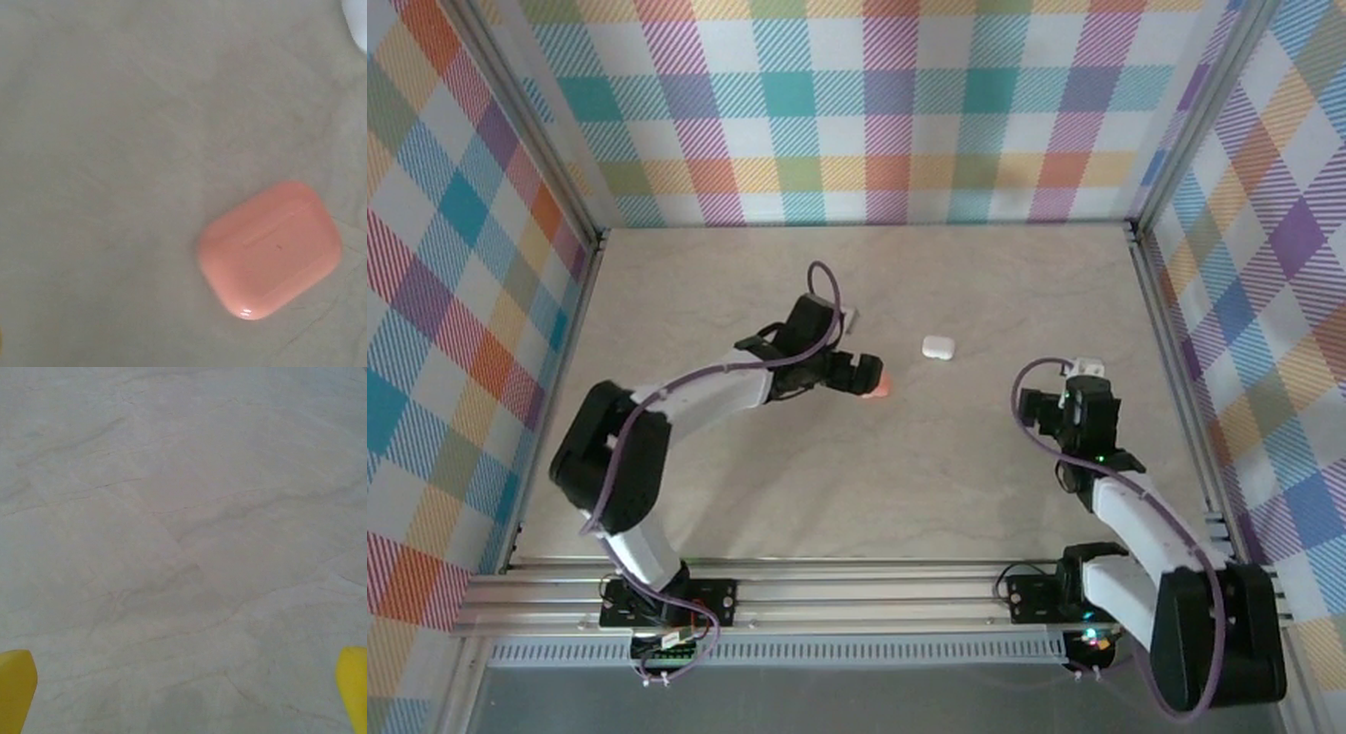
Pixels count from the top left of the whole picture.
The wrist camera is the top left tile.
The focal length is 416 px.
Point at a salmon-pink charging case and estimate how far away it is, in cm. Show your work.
Location: (270, 248)
Edges: (211, 287), (327, 213)
Size in the image = sqrt((327 - 211)^2 + (287 - 213)^2) = 138 px
Real size ≈ 5.7 cm
Distance = focal length * real size / size in the image = 416 * 5.7 / 138 = 17.2 cm
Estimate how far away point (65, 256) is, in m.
0.173
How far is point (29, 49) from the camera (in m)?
0.188
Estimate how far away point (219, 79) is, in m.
0.202
